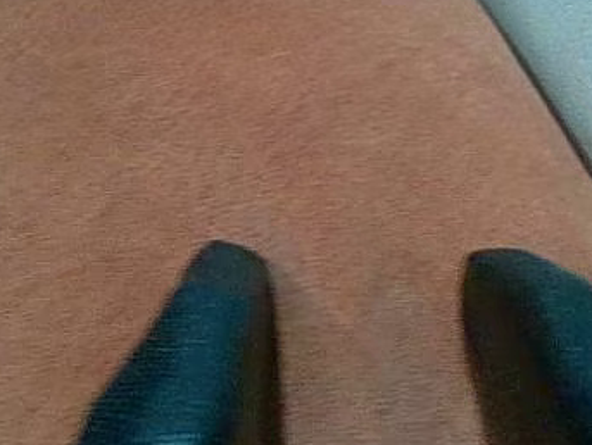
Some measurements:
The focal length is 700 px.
Could you figure out which of the spot at [81, 325] and the spot at [225, 382] is farther away? Answer in JSON.
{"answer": "spot at [81, 325]"}
Depth estimate for the spot at [249, 94], please. Give it in centimetres. Answer in JSON.
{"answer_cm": 13}
Looking from the camera, how much further away is the spot at [491, 49] than the spot at [147, 164] (centimetres)? Answer in JSON.
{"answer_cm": 4}
Compare the depth of the spot at [580, 409] and the spot at [94, 181]. Which is farther? Answer in JSON.
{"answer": "spot at [94, 181]"}
Based on this photo, what's the distance between the spot at [94, 181] and the spot at [249, 94] (centimetres)? Answer in JSON.
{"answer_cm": 3}
